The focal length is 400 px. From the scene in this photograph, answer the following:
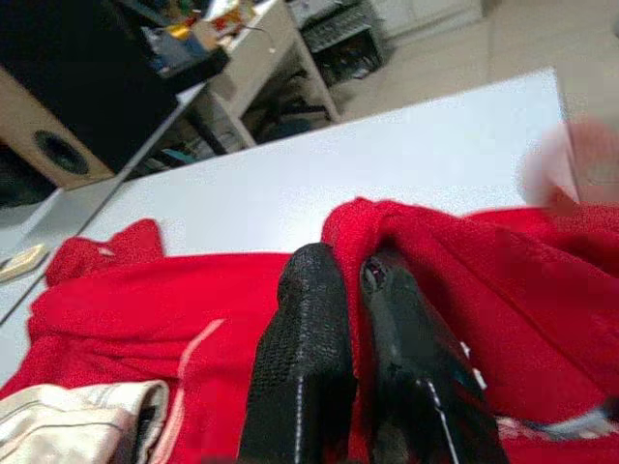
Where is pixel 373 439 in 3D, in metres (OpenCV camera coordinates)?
(0.010, 0.033, 0.063)

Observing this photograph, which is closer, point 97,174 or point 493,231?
point 493,231

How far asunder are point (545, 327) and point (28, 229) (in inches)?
40.34

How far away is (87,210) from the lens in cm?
75.6

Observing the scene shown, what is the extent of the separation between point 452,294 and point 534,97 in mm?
347

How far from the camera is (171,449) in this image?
247mm

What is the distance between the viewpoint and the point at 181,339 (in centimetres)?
32.1

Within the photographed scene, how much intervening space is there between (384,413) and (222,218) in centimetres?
44.6

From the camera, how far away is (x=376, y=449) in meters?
0.063

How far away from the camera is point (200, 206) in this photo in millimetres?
538

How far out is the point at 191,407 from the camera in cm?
23.8

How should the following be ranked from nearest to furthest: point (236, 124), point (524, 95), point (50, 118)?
point (524, 95)
point (50, 118)
point (236, 124)

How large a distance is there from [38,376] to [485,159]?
47.9 centimetres

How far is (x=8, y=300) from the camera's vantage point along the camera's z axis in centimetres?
64.1

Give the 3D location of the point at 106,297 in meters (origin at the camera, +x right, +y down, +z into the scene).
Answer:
(-0.208, 0.065, 0.397)

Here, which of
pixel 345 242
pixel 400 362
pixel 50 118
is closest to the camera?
pixel 400 362

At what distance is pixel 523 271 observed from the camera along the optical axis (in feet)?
0.314

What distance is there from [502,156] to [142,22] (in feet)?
3.303

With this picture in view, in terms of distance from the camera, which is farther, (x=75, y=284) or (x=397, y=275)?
(x=75, y=284)

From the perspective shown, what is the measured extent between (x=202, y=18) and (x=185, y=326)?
1146mm

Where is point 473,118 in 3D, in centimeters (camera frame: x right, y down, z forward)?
(16.1, -11.4, 38.3)

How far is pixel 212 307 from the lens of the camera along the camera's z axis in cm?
32.9

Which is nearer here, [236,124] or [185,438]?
[185,438]
